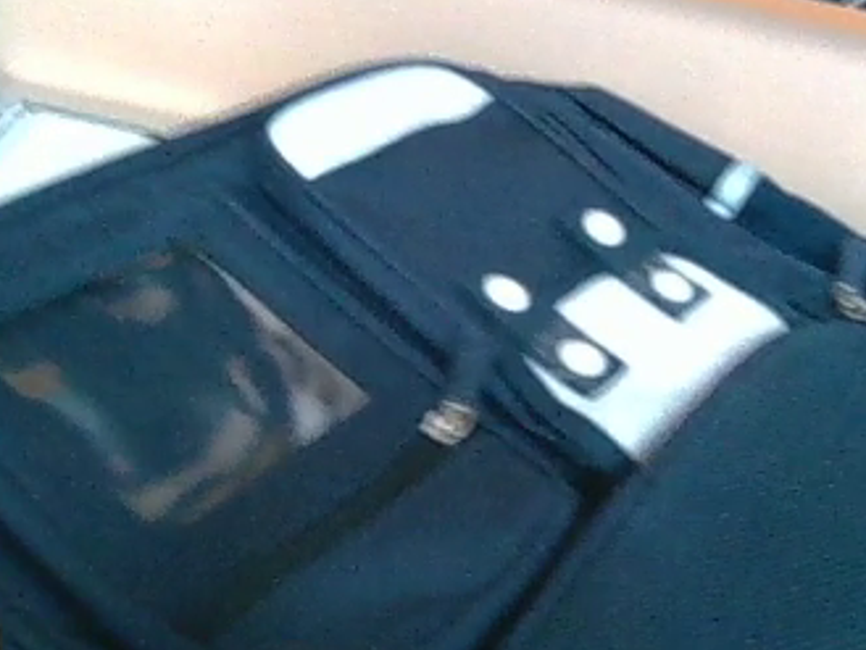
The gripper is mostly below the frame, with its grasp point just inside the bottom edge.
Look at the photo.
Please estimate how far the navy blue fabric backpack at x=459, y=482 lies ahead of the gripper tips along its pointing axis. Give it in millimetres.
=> Approx. 148 mm
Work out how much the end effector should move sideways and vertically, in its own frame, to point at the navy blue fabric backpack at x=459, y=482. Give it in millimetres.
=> 10 mm left; 105 mm down
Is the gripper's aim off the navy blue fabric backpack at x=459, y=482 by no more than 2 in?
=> Nope
